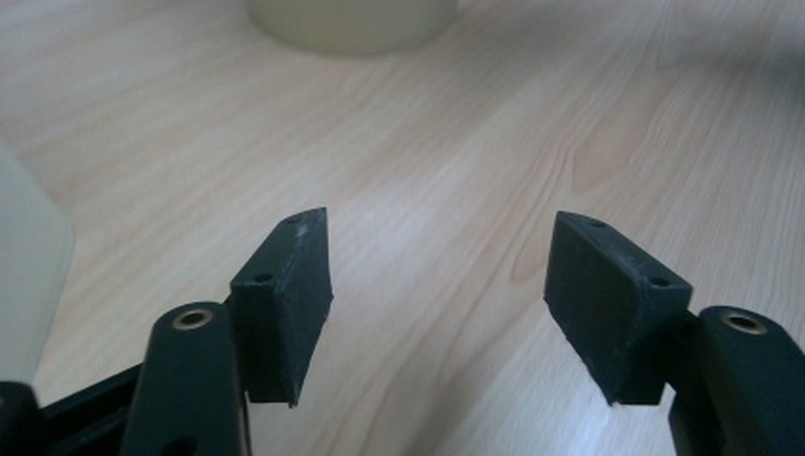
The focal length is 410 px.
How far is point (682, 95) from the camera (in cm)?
22.9
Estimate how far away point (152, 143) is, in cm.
18.5
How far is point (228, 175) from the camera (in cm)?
17.5
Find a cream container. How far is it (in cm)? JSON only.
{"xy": [352, 19], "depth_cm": 21.6}
